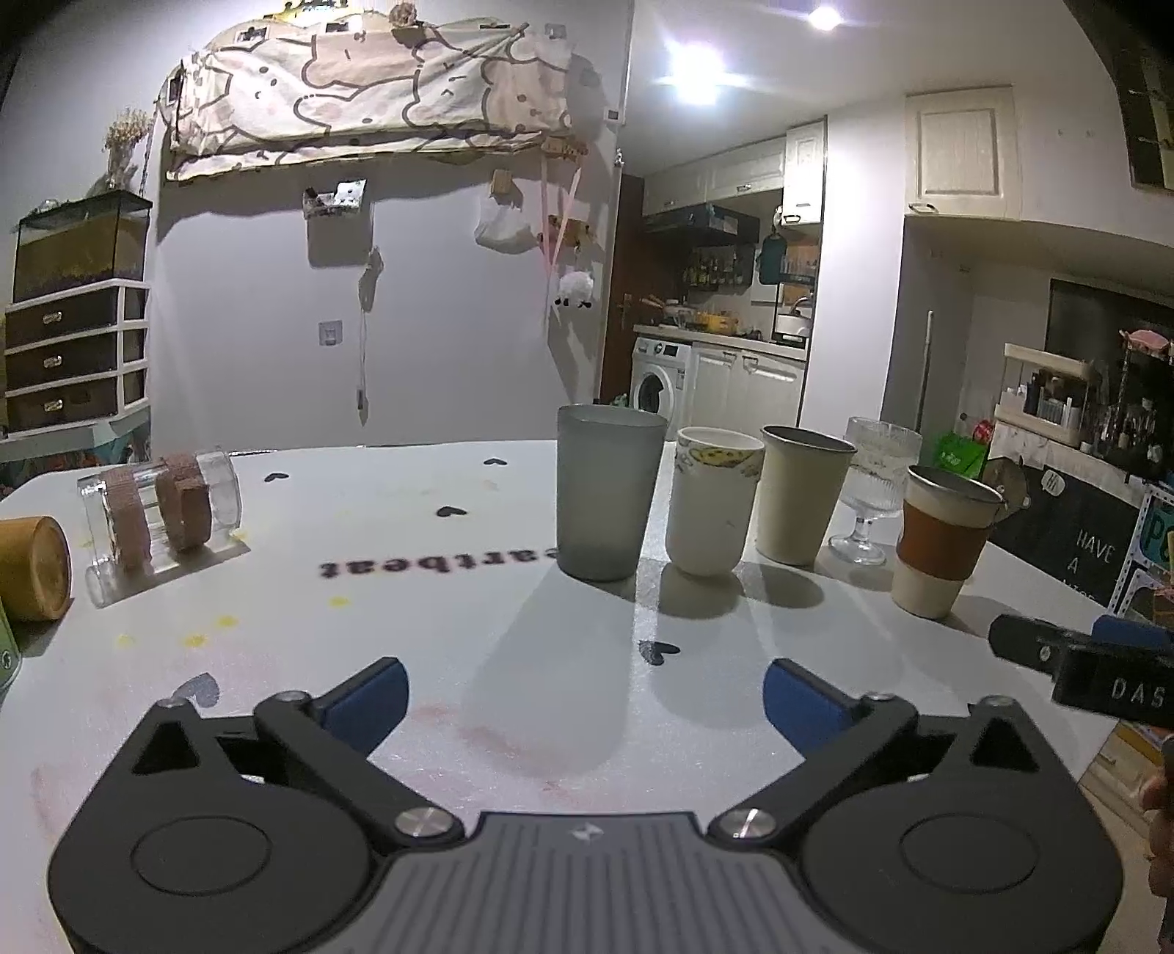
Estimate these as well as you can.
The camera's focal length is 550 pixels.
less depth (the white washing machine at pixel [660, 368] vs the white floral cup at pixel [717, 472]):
the white floral cup
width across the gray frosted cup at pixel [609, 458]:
6.4 centimeters
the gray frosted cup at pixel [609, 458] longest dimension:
12.5 centimeters
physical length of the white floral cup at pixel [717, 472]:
11.0 centimeters
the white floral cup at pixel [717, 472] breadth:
5.7 centimeters
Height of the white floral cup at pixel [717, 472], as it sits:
10.0 centimeters
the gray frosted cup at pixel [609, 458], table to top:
11.0 centimeters
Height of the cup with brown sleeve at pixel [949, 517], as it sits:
10.3 centimeters
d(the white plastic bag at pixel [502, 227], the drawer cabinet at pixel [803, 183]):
153.3 centimeters
